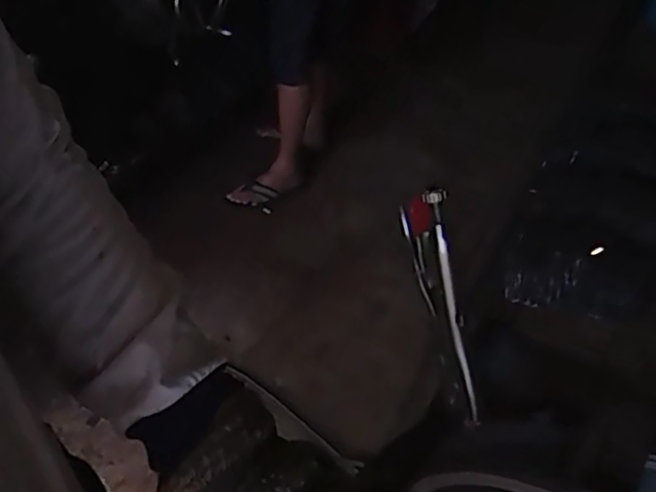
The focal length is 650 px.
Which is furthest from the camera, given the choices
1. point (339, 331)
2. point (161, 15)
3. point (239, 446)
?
point (339, 331)

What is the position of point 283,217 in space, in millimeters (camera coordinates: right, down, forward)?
(-132, -84, 1926)

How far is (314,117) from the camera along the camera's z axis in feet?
6.08

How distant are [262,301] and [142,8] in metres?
0.86

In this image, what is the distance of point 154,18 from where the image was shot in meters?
1.43

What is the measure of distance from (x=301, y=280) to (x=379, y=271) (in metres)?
0.23

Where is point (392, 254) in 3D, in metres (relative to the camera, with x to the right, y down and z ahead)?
(0.174, 0.023, 1.770)

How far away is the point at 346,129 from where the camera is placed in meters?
1.88

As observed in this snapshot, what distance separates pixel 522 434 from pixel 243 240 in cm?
152.0

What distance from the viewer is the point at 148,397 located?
1.143ft

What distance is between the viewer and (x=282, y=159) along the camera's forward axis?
75.10 inches

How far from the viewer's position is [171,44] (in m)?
1.45

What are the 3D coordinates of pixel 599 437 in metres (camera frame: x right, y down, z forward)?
(0.189, 0.134, 0.473)

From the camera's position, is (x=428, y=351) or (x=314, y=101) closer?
(x=428, y=351)

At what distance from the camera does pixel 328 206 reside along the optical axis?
74.02 inches

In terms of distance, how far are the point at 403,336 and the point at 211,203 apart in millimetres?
736

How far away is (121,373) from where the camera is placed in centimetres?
35.9

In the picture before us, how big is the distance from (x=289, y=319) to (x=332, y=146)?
1.674ft

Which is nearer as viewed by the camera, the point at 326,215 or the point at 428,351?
the point at 428,351

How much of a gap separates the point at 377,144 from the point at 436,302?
4.666 feet

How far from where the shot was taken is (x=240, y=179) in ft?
7.66

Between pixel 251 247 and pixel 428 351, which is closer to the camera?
pixel 428 351

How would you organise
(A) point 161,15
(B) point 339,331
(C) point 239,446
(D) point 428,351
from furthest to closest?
(B) point 339,331
(D) point 428,351
(A) point 161,15
(C) point 239,446
